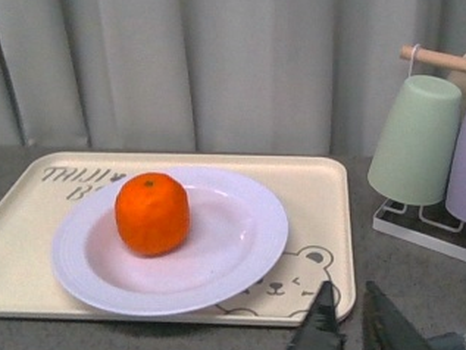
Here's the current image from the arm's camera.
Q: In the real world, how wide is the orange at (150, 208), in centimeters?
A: Roughly 6.9 cm
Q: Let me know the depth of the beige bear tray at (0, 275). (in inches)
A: Roughly 22.0 in
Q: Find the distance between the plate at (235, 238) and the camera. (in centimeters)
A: Roughly 59.2 cm
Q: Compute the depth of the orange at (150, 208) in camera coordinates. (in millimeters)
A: Roughly 542 mm
